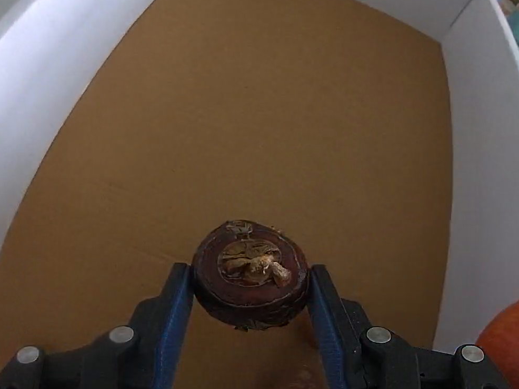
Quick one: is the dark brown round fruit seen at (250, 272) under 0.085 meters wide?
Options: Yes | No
Yes
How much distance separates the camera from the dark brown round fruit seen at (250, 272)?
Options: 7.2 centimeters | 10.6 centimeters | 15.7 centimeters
10.6 centimeters
